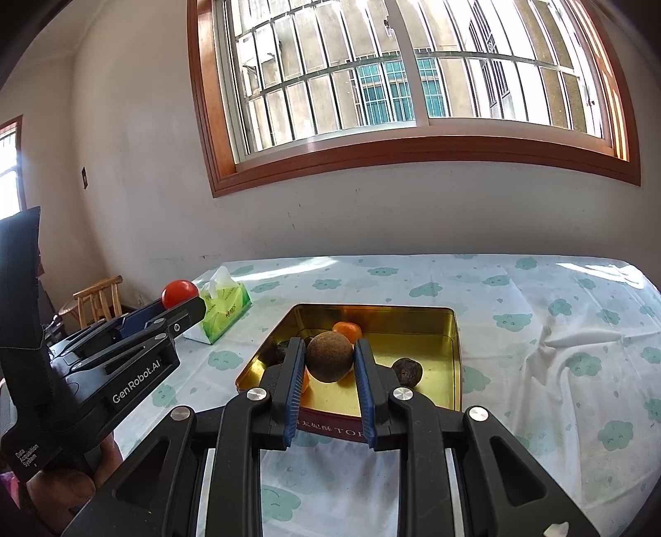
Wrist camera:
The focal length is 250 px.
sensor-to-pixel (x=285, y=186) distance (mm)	759
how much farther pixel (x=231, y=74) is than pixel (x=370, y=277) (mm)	198
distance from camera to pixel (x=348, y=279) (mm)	540
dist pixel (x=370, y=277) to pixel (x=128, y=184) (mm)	1508
